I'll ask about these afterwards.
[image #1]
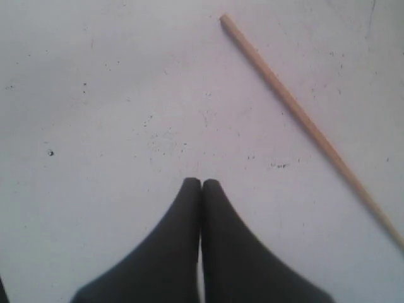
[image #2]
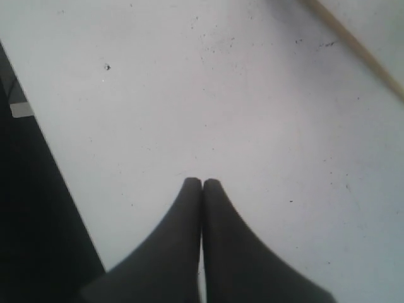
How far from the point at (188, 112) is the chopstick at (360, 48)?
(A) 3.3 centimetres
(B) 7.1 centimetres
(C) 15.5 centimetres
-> (C)
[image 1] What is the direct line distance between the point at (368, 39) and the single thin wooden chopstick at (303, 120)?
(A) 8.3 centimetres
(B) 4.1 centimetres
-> (A)
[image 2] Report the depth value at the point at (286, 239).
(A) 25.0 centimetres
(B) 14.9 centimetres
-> (A)
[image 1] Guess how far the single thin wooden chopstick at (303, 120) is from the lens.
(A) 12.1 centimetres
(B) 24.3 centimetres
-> (B)
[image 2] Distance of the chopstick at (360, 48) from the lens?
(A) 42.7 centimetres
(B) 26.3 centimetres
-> (B)
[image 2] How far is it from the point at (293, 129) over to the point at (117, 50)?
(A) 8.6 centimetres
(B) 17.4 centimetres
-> (B)
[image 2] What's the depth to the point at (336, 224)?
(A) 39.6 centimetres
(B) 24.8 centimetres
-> (B)
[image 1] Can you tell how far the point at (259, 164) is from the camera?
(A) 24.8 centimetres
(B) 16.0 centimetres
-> (A)
